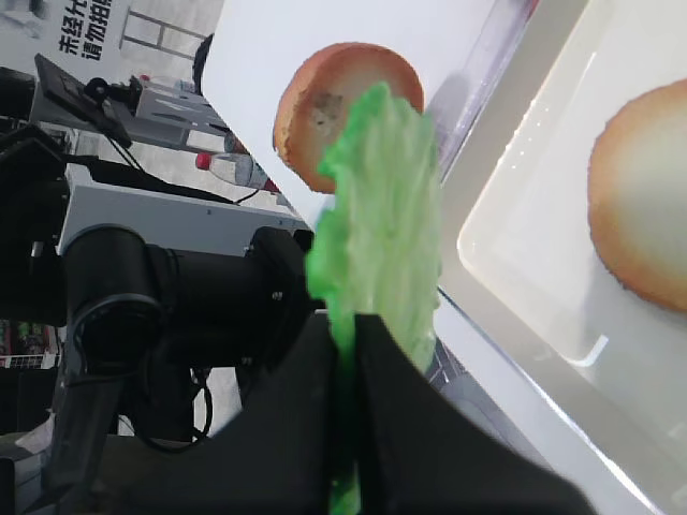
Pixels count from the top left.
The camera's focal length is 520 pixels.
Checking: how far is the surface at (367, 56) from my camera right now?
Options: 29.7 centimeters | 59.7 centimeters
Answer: 29.7 centimeters
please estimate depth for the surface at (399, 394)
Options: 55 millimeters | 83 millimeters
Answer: 83 millimeters
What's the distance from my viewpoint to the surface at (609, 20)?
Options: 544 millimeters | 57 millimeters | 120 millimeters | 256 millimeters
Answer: 256 millimeters
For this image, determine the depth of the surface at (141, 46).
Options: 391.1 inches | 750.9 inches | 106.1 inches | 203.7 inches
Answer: 106.1 inches
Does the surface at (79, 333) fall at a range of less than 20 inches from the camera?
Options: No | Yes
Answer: Yes
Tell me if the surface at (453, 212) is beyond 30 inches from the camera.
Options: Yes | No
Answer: No
